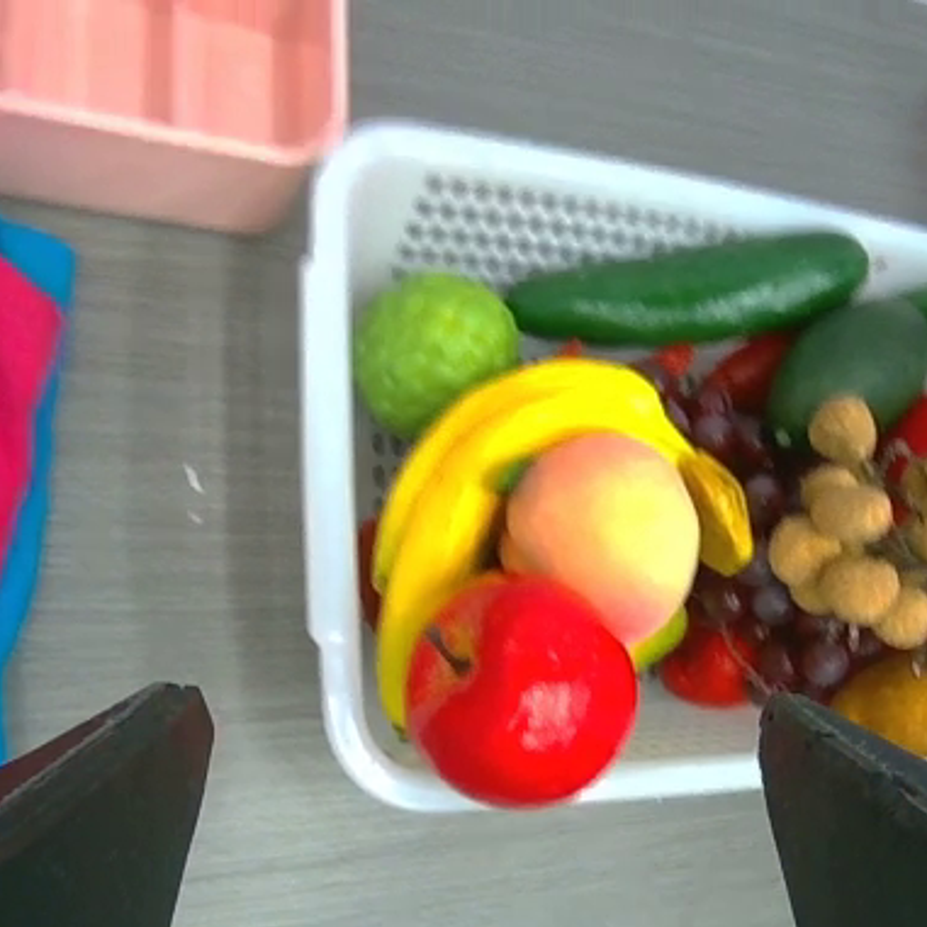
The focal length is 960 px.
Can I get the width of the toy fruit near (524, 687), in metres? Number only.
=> 0.073
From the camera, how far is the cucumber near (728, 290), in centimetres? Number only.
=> 42.8
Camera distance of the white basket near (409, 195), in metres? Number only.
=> 0.390
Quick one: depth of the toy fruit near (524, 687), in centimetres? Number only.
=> 28.9
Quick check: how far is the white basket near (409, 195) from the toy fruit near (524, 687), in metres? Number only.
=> 0.220
